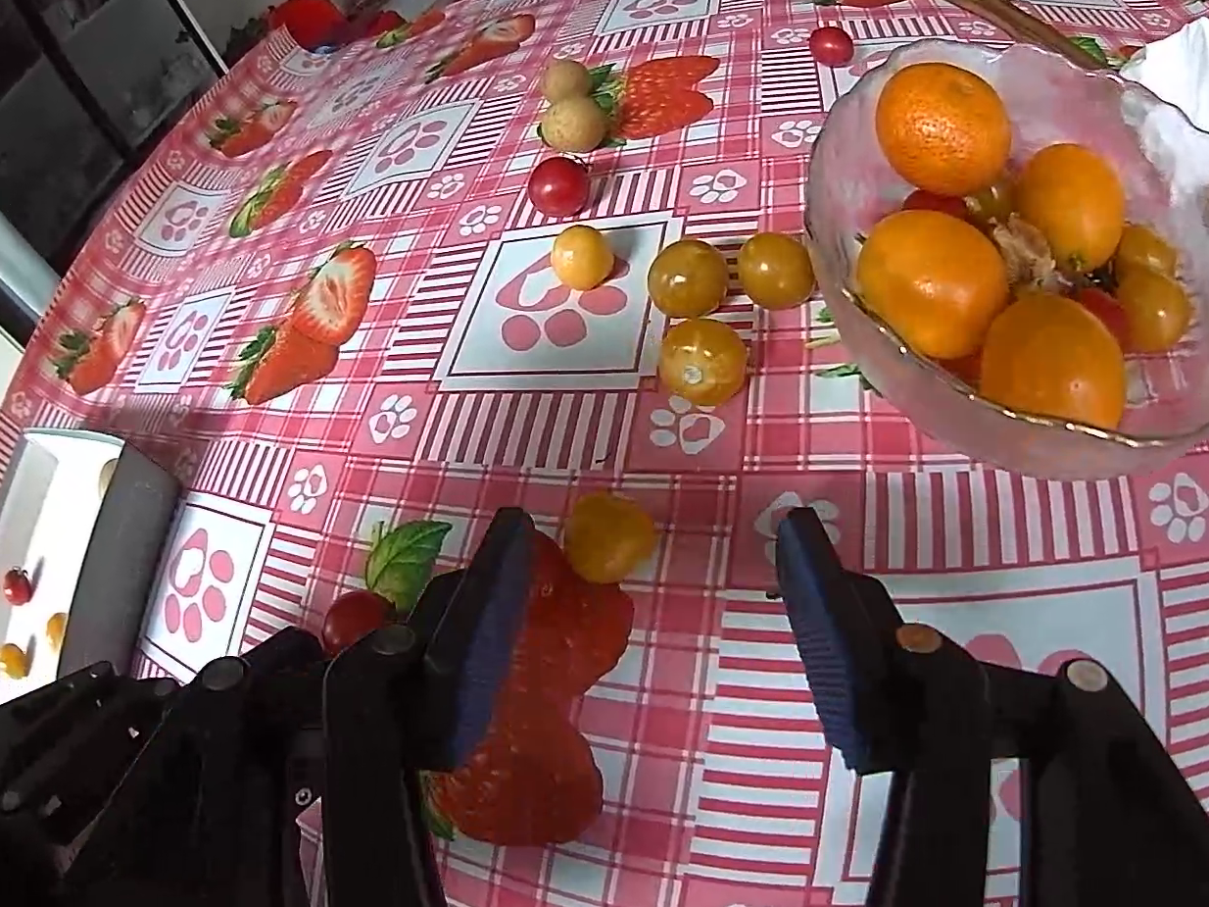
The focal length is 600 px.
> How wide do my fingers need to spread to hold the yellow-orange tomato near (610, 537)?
20 mm
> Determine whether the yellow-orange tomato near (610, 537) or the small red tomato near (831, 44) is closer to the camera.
the yellow-orange tomato
